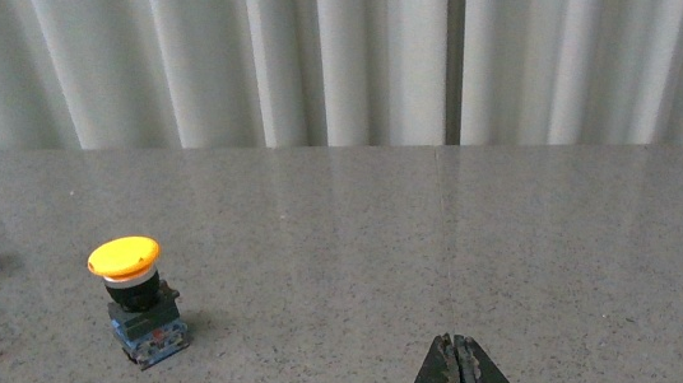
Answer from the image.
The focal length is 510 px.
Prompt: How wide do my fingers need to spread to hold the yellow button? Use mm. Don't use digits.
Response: thirty-eight millimetres

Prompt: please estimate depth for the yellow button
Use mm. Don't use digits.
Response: two hundred eighty-seven millimetres

